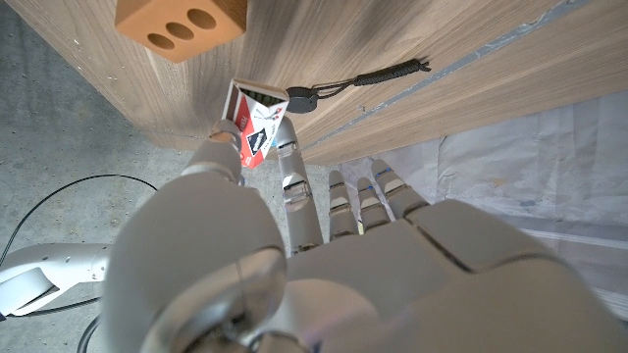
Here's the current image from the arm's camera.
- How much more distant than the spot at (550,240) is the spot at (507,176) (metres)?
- Approximately 0.064 m
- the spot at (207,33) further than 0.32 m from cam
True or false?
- False
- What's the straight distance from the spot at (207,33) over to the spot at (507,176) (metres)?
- Approximately 0.548 m
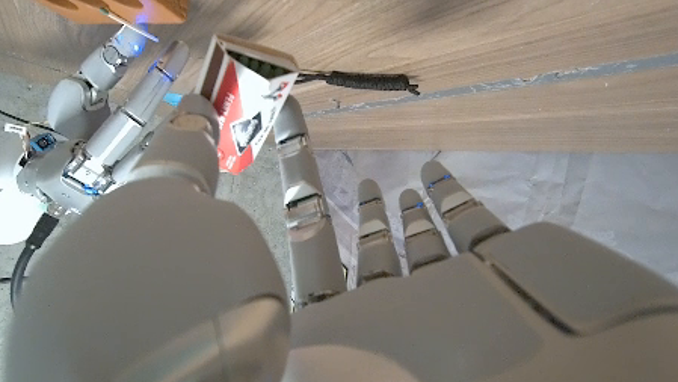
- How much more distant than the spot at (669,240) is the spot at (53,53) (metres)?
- Approximately 0.067 m
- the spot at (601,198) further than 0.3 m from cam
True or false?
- True
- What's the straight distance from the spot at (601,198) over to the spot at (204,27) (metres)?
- Approximately 0.513 m
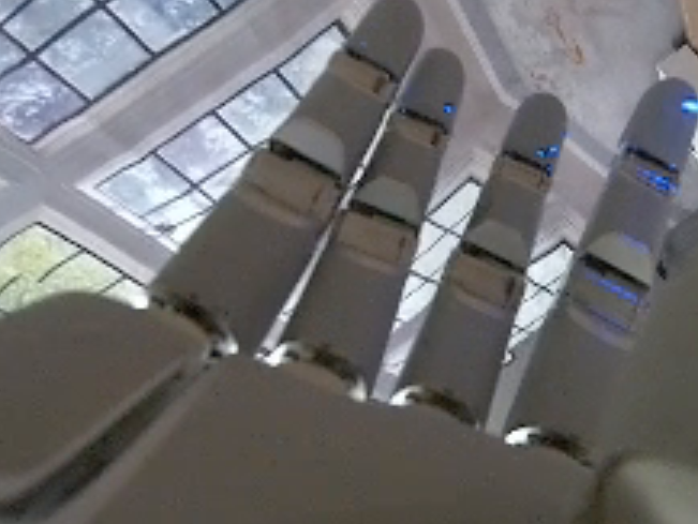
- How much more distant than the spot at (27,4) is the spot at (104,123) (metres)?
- Approximately 0.090 m
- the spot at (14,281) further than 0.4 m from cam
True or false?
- True
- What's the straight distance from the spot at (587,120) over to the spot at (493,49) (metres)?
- Approximately 0.201 m
